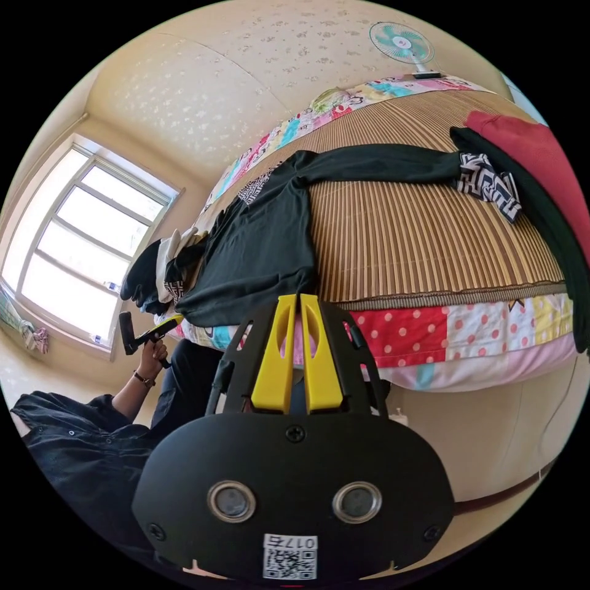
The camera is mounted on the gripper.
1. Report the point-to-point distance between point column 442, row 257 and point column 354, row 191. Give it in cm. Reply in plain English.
I'd say 19.8 centimetres.
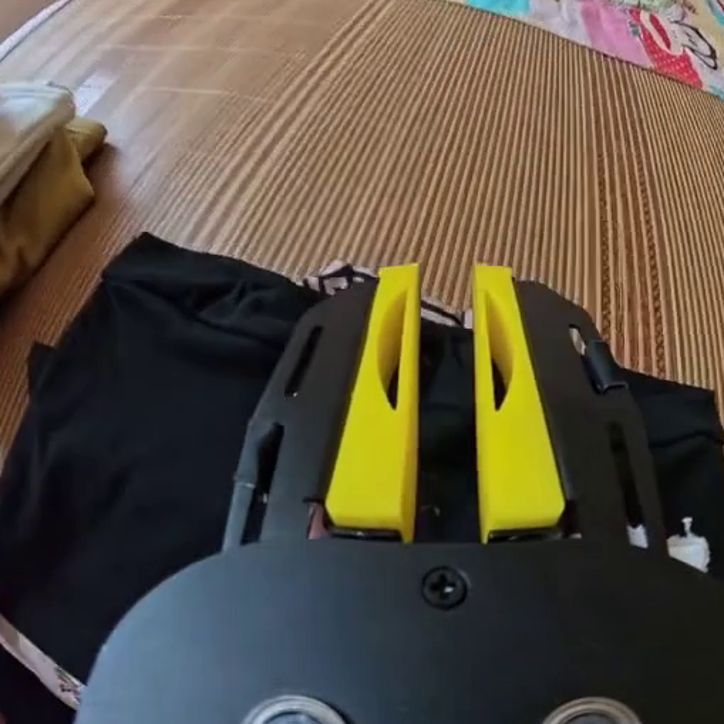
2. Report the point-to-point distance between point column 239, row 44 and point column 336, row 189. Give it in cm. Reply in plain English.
I'd say 31.5 centimetres.
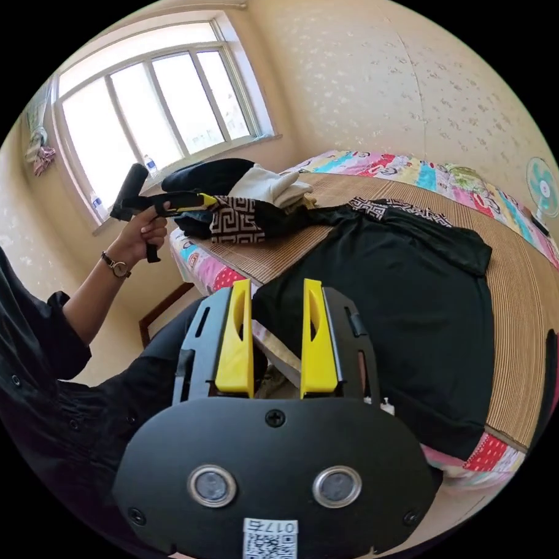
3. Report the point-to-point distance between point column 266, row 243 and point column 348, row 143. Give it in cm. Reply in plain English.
I'd say 167.7 centimetres.
